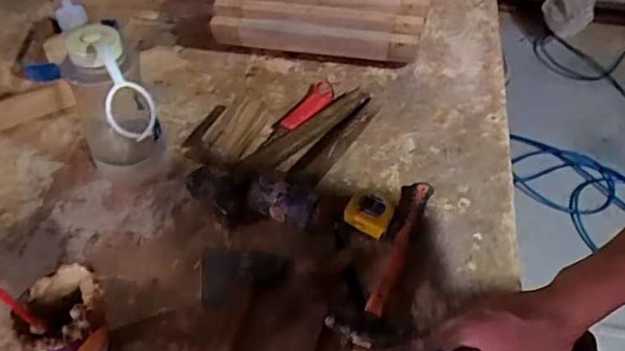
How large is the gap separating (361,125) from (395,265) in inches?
10.65

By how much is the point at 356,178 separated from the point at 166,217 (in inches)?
11.92

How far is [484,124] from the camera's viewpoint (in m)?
0.929

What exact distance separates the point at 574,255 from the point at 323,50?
124.6cm

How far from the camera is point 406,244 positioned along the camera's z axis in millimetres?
750

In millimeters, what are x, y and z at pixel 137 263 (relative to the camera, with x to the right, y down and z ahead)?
(-239, 120, 722)

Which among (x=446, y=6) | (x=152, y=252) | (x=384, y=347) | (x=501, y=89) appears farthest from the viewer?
(x=446, y=6)

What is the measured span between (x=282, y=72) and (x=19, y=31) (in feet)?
1.609

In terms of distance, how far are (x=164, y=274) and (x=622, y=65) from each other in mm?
2256

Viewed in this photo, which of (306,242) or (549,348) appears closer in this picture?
(549,348)

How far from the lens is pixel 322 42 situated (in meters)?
0.995

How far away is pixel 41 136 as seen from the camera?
0.859 metres

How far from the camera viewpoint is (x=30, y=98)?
0.851m

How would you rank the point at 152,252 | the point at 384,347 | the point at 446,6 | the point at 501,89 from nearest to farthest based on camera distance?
1. the point at 384,347
2. the point at 152,252
3. the point at 501,89
4. the point at 446,6

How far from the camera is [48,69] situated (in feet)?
3.001

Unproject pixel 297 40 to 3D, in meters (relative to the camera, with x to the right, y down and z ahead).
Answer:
(-0.028, -0.259, 1.010)

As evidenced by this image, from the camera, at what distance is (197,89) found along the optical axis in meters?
0.974

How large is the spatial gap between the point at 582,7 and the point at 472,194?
1744mm

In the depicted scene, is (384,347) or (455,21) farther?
(455,21)

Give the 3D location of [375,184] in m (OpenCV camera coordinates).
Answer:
(0.100, 0.014, 0.834)

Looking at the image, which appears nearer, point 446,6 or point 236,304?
point 236,304

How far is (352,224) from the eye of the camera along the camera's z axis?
0.762 metres

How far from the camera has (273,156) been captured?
0.845 m
